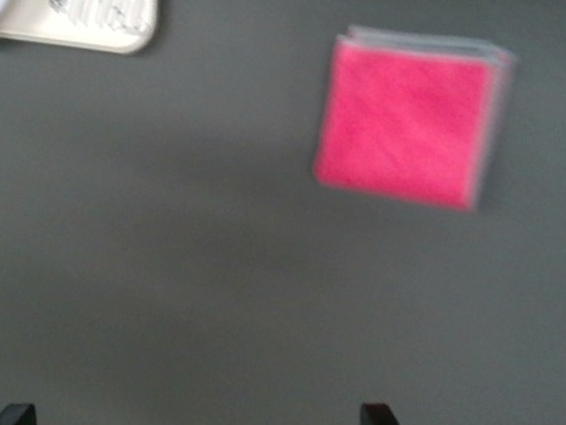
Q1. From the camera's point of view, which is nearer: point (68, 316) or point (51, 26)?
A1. point (51, 26)

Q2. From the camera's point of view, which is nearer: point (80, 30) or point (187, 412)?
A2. point (80, 30)

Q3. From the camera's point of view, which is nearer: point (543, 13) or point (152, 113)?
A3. point (543, 13)

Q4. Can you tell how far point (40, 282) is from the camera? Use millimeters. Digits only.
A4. 587

